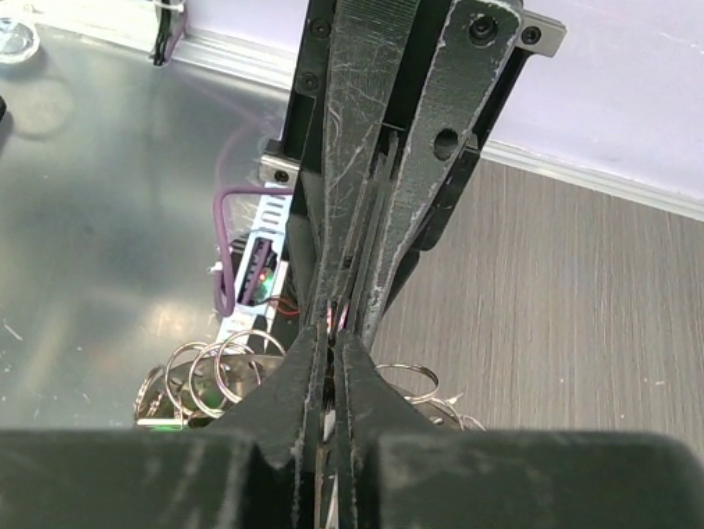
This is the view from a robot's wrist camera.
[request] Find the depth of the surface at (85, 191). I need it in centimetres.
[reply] about 56.9 centimetres
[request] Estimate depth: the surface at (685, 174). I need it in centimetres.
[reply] about 76.7 centimetres
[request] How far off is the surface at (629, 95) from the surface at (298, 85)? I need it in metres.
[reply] about 0.616 metres
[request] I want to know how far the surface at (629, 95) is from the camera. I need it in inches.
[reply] about 26.4 inches
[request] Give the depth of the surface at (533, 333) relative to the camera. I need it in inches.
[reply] about 23.6 inches
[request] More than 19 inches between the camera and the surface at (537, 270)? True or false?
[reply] true
